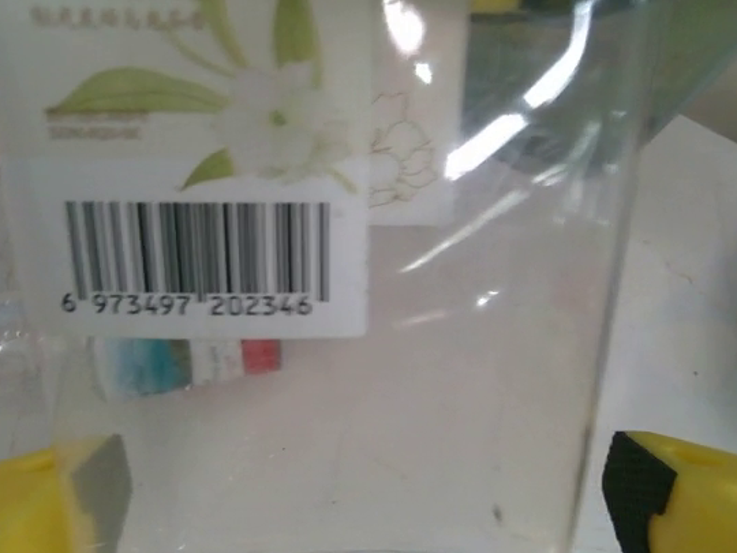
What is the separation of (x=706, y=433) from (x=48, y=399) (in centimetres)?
39.3

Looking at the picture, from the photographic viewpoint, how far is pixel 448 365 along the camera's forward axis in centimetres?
33.8

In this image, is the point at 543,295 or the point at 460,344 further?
the point at 543,295

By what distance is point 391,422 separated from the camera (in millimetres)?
312

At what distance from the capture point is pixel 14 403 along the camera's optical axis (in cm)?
27.8

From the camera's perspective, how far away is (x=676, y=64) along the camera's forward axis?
1.150 feet

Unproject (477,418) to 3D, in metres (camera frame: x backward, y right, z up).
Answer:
(-0.324, 0.065, -0.085)

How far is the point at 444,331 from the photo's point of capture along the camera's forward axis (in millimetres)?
349

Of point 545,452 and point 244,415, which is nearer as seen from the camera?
point 244,415

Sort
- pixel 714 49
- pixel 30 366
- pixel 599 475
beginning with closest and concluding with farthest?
pixel 30 366 < pixel 599 475 < pixel 714 49

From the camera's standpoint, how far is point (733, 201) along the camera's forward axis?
0.465 meters

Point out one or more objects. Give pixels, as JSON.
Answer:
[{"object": "white barcode label", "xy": [315, 262]}]

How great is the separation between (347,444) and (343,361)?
0.049 metres

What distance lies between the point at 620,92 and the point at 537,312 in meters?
0.164

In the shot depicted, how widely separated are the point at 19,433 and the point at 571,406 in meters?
0.313

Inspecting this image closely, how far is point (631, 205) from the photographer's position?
0.439 metres

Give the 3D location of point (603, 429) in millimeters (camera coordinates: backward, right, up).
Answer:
(-335, 145, -94)

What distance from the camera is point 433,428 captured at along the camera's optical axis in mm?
316
